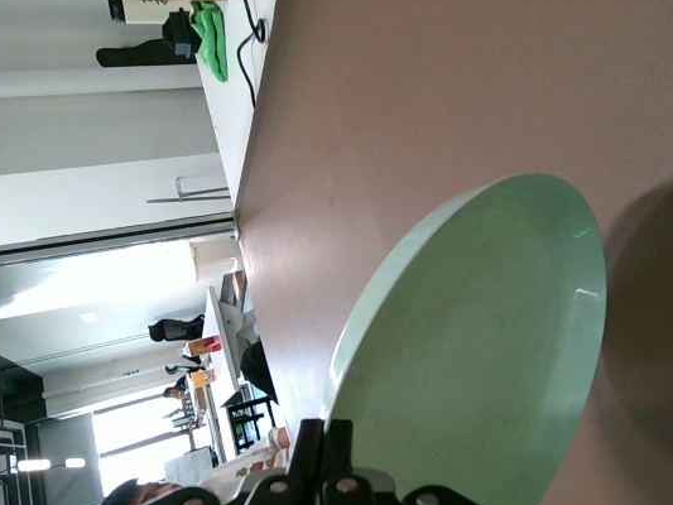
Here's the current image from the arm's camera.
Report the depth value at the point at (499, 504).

21.7cm

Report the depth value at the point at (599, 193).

24.0cm

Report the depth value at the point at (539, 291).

20.9cm

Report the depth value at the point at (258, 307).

115.4cm

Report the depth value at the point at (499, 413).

21.6cm

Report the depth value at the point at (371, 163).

47.5cm

